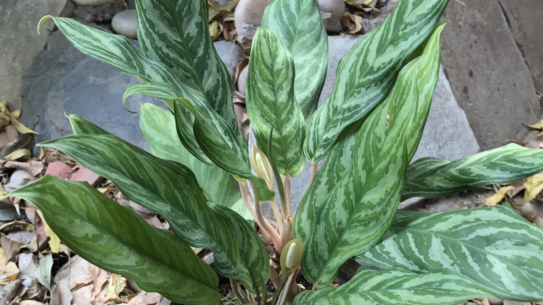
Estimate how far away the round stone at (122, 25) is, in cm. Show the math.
Opposite edges: (130, 9), (130, 38)
Real size ≈ 10.4 cm
Apparent size = 38 - 9 = 29 px
Focal length ≈ 510 px
Depth = focal length * real size / apparent size = 510 * 10.4 / 29 = 182.9 cm
